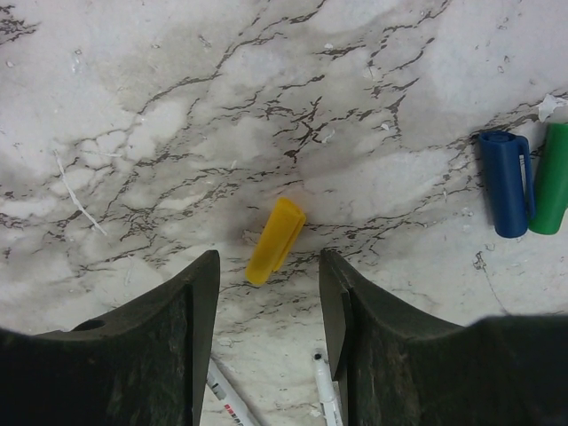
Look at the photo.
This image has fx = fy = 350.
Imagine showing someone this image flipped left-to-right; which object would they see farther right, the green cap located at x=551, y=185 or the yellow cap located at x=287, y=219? the yellow cap
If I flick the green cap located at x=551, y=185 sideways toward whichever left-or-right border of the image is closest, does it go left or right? right
